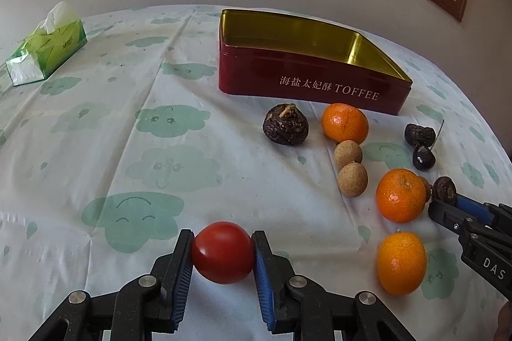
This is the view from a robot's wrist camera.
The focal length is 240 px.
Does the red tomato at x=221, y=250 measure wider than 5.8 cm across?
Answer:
No.
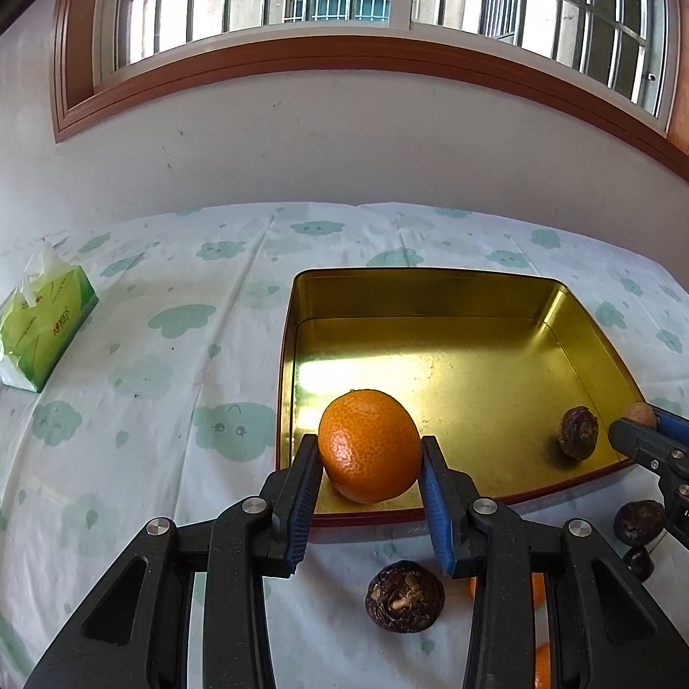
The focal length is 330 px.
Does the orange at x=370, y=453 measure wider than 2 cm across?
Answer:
Yes.
